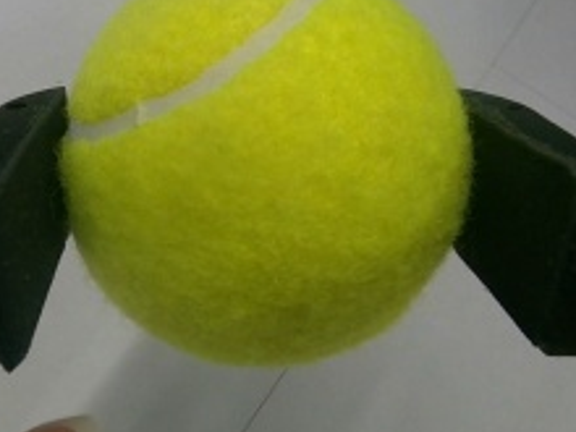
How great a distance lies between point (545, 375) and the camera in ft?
0.665

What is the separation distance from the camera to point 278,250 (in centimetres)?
6.6

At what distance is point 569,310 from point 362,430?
0.366 feet

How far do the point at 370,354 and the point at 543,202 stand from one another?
118 millimetres

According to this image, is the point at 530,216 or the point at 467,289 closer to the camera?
the point at 530,216

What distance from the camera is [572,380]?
204 mm

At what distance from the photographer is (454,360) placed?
197mm

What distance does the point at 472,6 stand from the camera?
10.46 inches

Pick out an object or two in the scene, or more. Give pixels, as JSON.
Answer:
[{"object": "fuzzy yellow ball", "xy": [268, 158]}]

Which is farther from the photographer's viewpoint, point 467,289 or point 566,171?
point 467,289

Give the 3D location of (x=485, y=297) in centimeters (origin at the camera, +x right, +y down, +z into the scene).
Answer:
(6.8, 2.8, 20.9)

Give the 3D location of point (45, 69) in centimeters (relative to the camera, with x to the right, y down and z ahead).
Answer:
(-9.1, -5.5, 20.2)

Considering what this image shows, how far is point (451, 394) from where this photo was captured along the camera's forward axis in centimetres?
19.2

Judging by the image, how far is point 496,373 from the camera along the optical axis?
19.9 cm

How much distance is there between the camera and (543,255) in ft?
0.274

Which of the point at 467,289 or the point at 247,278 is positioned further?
the point at 467,289

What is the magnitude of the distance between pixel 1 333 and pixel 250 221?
0.038 m

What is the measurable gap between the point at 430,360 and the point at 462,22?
15.2 centimetres
